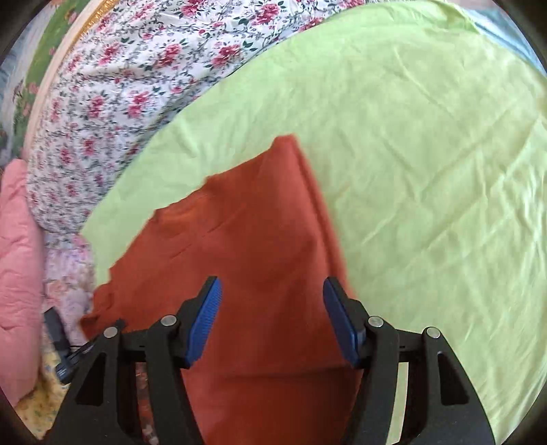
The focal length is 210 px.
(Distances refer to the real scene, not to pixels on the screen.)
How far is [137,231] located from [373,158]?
446 millimetres

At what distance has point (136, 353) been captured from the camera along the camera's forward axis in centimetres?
6.0

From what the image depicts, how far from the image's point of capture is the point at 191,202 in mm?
315

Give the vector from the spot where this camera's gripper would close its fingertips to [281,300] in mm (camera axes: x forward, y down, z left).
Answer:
(29, 22, -7)

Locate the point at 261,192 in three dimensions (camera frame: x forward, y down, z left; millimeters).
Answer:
(207, -32, 10)

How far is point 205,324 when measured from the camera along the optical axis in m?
0.086

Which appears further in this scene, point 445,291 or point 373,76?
point 373,76

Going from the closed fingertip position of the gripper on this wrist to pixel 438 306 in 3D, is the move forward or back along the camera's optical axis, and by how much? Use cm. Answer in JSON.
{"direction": "back", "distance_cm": 3.0}

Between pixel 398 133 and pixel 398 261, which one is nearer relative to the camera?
pixel 398 261

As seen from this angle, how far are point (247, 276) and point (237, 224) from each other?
65 millimetres

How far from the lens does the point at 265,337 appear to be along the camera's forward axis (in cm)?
15.5

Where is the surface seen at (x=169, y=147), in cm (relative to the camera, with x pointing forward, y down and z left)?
(34.8, -14.9, 19.5)

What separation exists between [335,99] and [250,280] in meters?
0.232

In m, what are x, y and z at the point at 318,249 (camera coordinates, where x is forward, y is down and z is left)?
(0.152, 0.017, -0.034)

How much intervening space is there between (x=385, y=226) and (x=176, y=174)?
0.345 meters

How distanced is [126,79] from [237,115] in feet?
0.752

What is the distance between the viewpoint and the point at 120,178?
1.327 ft

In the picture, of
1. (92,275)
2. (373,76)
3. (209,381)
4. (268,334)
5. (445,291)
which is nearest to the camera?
(445,291)

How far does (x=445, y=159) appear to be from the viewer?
127 millimetres

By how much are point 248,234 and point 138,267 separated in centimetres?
22.9

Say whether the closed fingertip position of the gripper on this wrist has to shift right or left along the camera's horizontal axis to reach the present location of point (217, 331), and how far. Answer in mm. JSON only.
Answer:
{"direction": "left", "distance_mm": 56}

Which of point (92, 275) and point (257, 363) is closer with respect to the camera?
point (257, 363)

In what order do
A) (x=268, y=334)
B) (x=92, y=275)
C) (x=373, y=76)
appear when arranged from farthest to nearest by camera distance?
(x=92, y=275) > (x=373, y=76) > (x=268, y=334)

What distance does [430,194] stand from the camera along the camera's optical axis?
0.424ft

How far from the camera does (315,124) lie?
0.223m

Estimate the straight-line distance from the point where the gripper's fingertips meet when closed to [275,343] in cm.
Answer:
5.8

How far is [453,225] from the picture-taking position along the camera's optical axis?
0.364 feet
